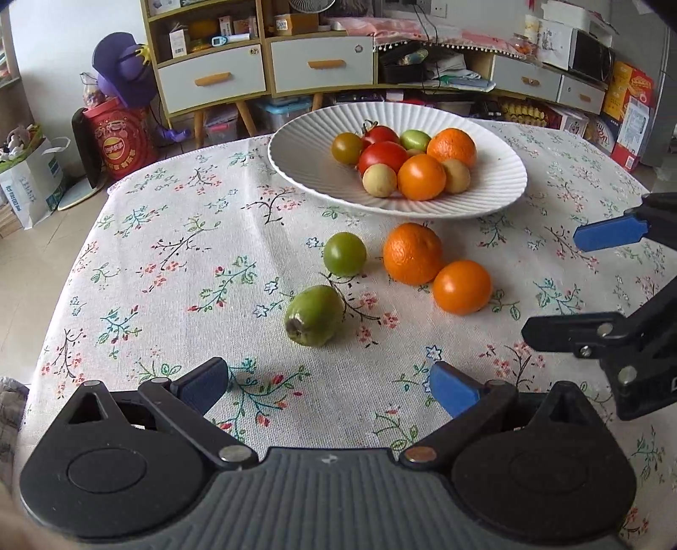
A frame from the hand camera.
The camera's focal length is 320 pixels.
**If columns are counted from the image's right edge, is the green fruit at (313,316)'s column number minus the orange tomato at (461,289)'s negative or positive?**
Positive

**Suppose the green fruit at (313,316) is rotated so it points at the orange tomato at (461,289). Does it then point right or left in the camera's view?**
Right

